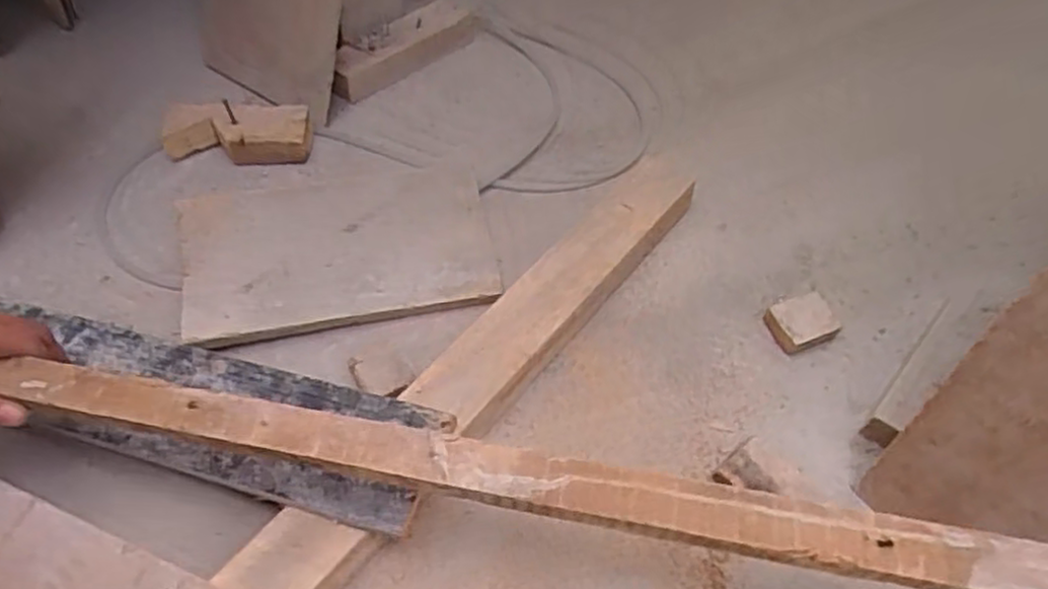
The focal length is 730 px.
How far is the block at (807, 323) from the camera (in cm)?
64.6
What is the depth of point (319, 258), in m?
0.67
